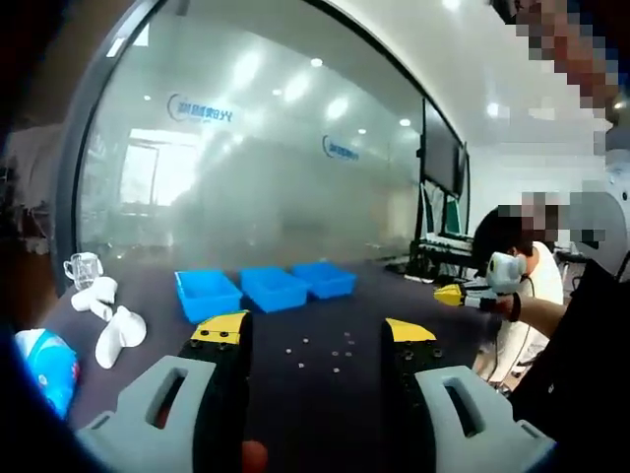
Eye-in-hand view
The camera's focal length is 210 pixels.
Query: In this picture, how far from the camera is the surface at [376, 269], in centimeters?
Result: About 89.0 cm from the camera.
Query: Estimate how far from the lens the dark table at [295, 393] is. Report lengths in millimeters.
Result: 196 mm.
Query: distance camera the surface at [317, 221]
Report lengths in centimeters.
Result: It's 88.7 cm away.
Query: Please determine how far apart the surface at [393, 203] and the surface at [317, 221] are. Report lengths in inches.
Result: I get 24.3 in.
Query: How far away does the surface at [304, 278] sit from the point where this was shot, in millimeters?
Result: That's 619 mm.
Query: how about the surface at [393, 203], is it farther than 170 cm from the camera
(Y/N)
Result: N
